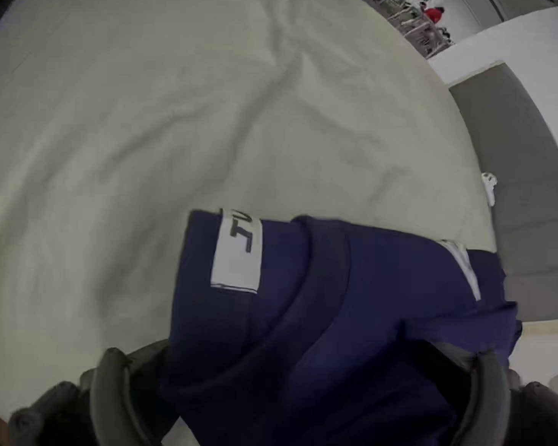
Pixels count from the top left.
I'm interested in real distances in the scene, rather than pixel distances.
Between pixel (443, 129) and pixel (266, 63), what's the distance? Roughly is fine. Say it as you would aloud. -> Four hundred eighty-eight millimetres.
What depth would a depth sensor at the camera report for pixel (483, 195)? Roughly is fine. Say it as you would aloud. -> Five hundred twenty-three millimetres.
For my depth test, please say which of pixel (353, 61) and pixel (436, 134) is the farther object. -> Pixel (436, 134).
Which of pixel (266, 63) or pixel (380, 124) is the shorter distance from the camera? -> Pixel (266, 63).
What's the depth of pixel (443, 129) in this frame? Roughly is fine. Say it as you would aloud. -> Three hundred ninety-five millimetres.
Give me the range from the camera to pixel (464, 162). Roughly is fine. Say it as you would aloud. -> Four hundred fifty-eight millimetres.
